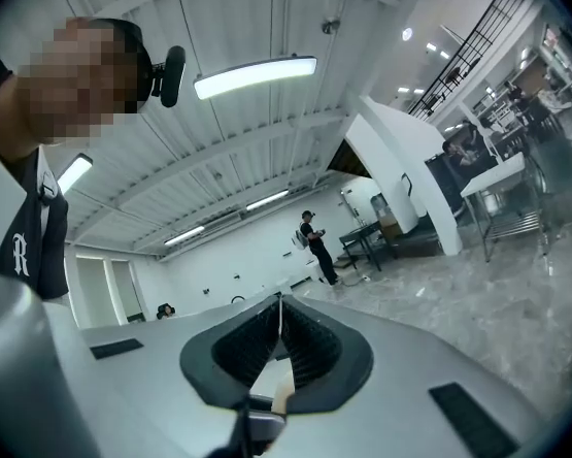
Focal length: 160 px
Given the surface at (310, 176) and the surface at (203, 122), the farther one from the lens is the surface at (310, 176).
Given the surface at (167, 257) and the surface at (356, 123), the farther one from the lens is the surface at (167, 257).
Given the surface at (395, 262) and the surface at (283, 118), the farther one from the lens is the surface at (395, 262).
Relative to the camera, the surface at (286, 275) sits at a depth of 4.38 meters.
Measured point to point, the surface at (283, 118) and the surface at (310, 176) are 2.37 meters apart.
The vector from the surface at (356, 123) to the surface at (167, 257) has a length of 5.94 meters.
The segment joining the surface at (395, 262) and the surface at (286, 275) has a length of 2.82 meters.
